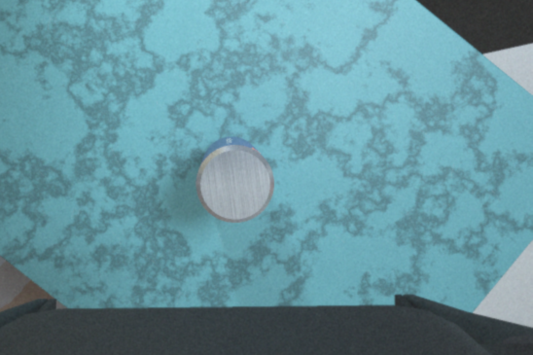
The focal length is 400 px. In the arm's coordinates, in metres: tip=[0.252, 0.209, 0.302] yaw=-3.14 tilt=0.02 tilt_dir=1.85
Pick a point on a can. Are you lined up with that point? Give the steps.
Can: pixel (234, 180)
Where the gripper would land: (222, 185)
Offset right in the image ≈ 0.010 m
Offset up in the image ≈ 0.004 m
Image right, in the arm's axes = (cos(yaw), sin(yaw)) = (cos(-3.14), sin(-3.14)) = (-1.000, -0.002)
Image up, in the arm's axes = (-sin(yaw), cos(yaw)) = (0.002, -1.000)
Move = offset right * image right + offset up * image up = 0.010 * (-1.000, -0.002) + 0.004 * (0.002, -1.000) = (-0.010, -0.004) m
Goal = tip + move = (0.252, 0.209) + (-0.010, -0.004) = (0.242, 0.205) m
Distance to move = sqrt((-0.010)^2 + (-0.004)^2) = 0.011 m
Lined up (within 0.02 m)? 0.011 < 0.02, so yes
